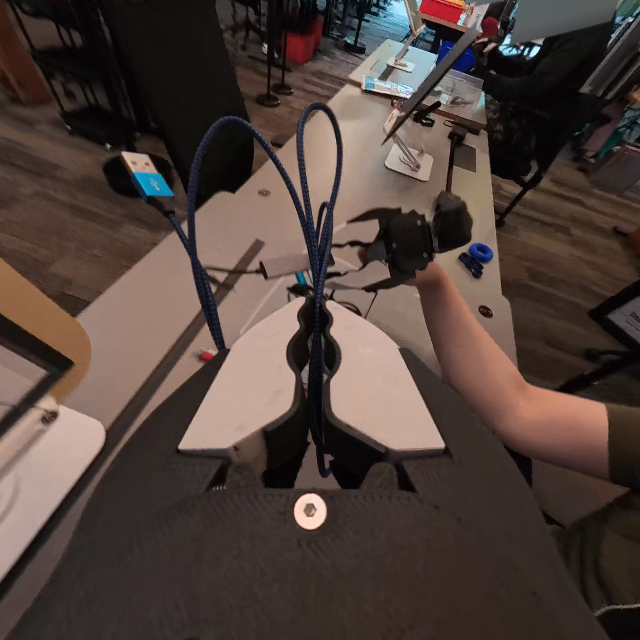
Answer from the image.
What's the range from the camera to the spot at pixel (494, 244)? Round it. Use a full sentence. -> The z-distance from the camera to the spot at pixel (494, 244) is 0.8 metres.
So which is further, the spot at pixel (330, 12) or the spot at pixel (558, 226)? Use a full sentence. -> Comparing the spot at pixel (558, 226) and the spot at pixel (330, 12), the more distant object is the spot at pixel (330, 12).
How much distance separates the camera from the spot at pixel (445, 349)? Round it. Use a full sentence. -> The spot at pixel (445, 349) lies at roughly 0.4 metres from the camera.
Compare the depth of the spot at pixel (121, 31) and the spot at pixel (8, 70). Which is farther? Use a full sentence. -> Between the spot at pixel (121, 31) and the spot at pixel (8, 70), the one lying at greater depth is the spot at pixel (8, 70).
Depth estimate for the spot at pixel (94, 135), please. Round it. Use a full sentence. -> From the lens, the spot at pixel (94, 135) is about 1.8 metres away.
